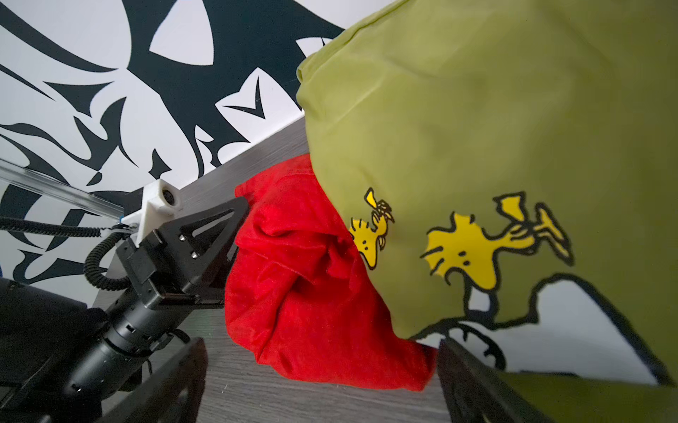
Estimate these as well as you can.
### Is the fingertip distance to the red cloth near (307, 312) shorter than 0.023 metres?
Nope.

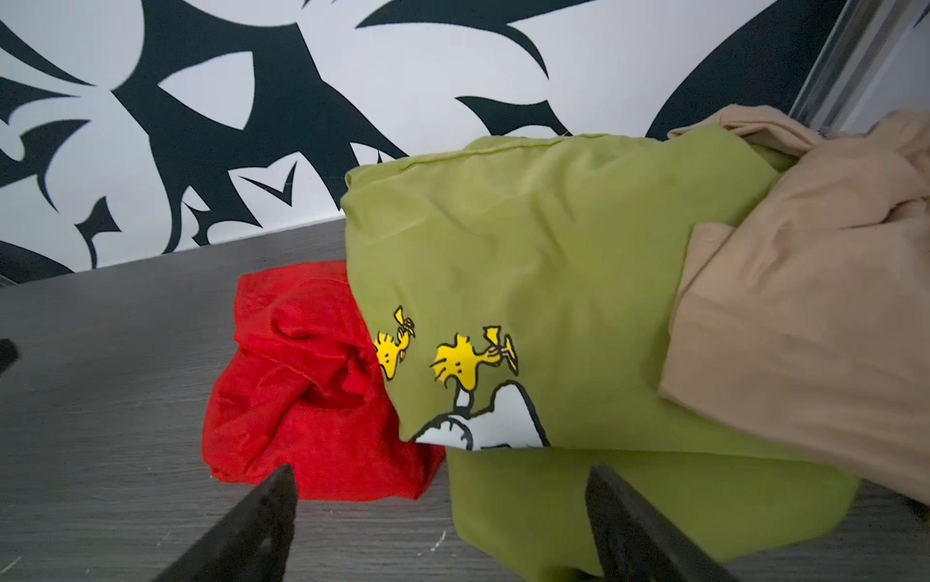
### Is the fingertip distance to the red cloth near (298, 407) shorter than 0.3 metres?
Yep.

